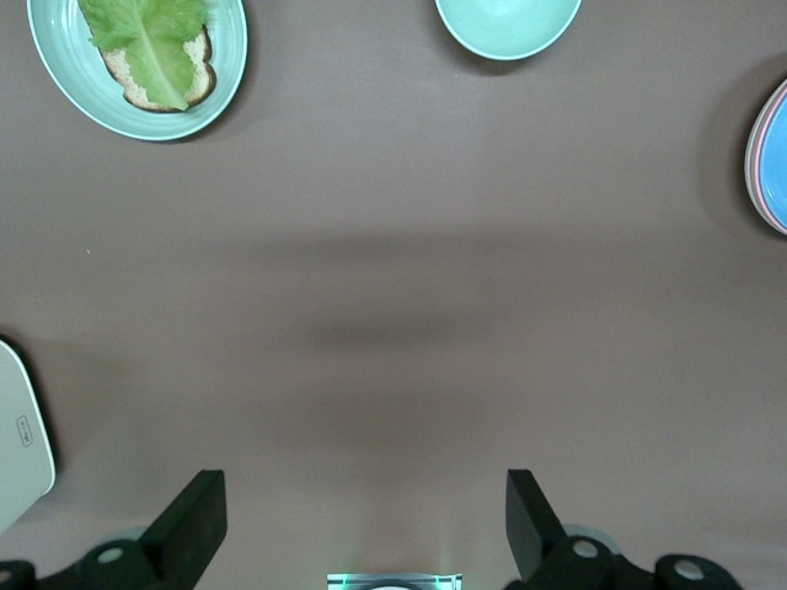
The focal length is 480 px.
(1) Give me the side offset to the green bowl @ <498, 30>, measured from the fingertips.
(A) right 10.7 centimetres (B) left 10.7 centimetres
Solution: (A) right 10.7 centimetres
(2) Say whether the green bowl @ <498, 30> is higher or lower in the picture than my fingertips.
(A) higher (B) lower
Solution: (A) higher
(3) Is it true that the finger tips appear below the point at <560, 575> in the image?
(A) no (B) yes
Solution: (A) no
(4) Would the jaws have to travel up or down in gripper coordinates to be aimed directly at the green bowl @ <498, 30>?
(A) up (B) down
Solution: (A) up
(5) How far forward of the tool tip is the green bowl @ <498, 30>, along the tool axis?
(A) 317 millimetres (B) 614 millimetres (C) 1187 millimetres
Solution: (A) 317 millimetres
